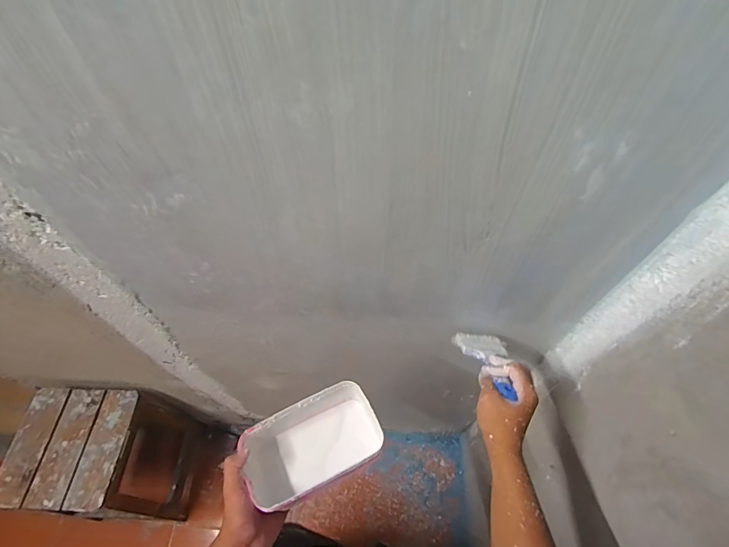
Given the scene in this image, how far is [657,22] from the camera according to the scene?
0.289 m

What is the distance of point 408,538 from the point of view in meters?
1.346

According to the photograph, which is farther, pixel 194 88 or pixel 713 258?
pixel 713 258

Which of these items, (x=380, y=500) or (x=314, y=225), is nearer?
(x=314, y=225)

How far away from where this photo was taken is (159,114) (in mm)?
377

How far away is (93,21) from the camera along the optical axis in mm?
299

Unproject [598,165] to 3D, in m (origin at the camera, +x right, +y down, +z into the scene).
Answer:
(0.230, -0.106, 0.399)

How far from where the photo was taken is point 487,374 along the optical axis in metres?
0.602

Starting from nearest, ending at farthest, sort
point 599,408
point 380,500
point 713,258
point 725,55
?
point 725,55
point 713,258
point 599,408
point 380,500

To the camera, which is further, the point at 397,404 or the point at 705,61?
the point at 397,404

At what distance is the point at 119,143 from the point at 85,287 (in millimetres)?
375

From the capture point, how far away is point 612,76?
32.2cm

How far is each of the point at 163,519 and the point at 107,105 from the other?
57.02 inches

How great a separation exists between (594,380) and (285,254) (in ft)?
1.707

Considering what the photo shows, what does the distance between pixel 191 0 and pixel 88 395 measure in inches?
45.23

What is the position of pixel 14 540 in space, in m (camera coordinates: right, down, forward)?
(-1.173, 0.895, 1.297)

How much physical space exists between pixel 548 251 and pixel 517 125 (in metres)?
0.211

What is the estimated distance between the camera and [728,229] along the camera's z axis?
41.0 cm

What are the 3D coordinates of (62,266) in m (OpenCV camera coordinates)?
(-0.466, -0.010, 0.601)

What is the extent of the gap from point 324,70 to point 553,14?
172 millimetres

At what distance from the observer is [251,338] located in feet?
2.746

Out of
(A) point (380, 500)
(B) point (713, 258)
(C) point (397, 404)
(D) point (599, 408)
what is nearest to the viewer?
(B) point (713, 258)

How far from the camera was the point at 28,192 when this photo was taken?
469 mm
